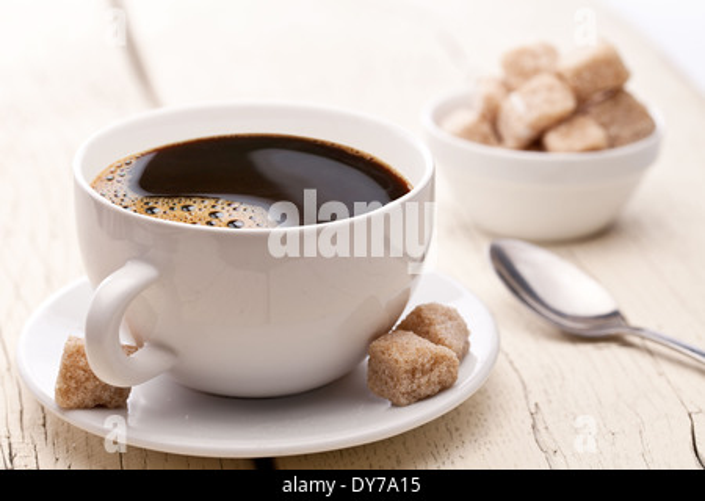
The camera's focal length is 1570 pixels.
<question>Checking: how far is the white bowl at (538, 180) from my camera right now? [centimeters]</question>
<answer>Estimated at 59.1 cm.</answer>
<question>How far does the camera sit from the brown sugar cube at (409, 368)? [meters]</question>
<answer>The depth is 0.445 m.</answer>
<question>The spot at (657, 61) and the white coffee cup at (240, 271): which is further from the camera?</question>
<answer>That's the spot at (657, 61).</answer>
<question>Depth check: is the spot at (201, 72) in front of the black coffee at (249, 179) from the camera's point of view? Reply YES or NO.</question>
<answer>NO</answer>
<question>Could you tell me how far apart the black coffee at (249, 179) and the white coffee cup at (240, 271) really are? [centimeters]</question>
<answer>That's roughly 5.2 cm.</answer>
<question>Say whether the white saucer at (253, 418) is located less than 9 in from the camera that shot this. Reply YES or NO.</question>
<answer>NO</answer>
